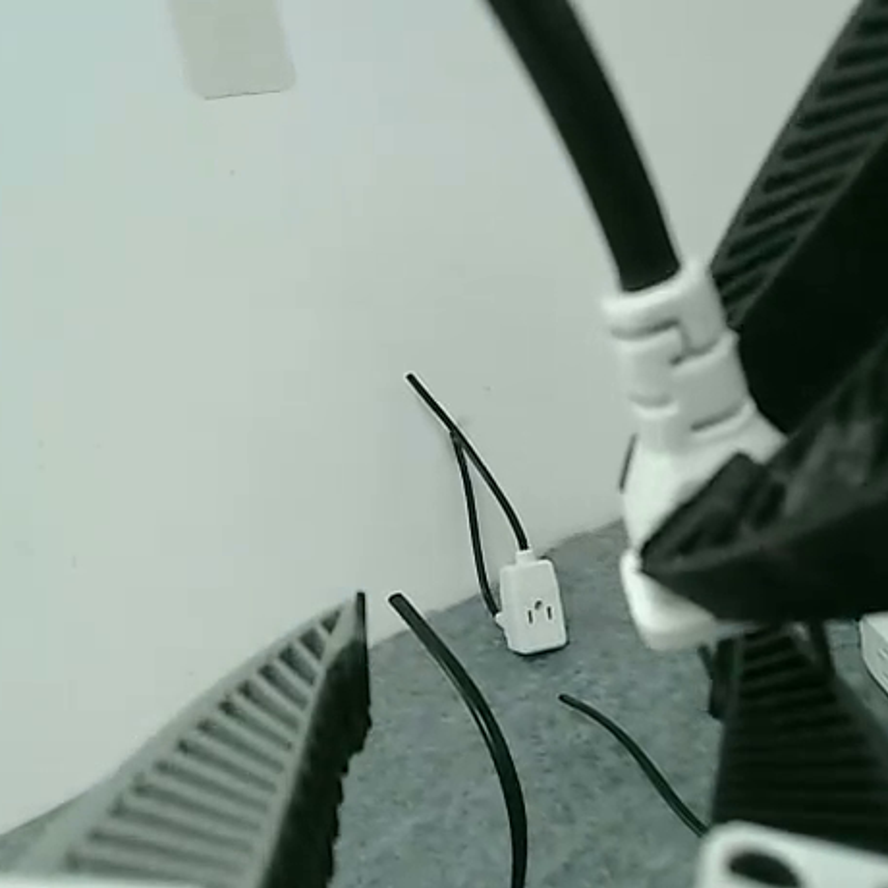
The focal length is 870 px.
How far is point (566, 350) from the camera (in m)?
0.60
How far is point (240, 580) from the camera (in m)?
0.52
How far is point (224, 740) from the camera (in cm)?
9.3
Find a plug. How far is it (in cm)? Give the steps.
Pixel: (531, 609)
Edge pixels: (519, 551), (536, 652)
Size in the image = √((536 - 519)² + (652 - 551)²) = 102 px
Real size ≈ 5.8 cm
Distance from the camera = focal length × real size / size in the image = 870 × 5.8 / 102 = 49.5 cm
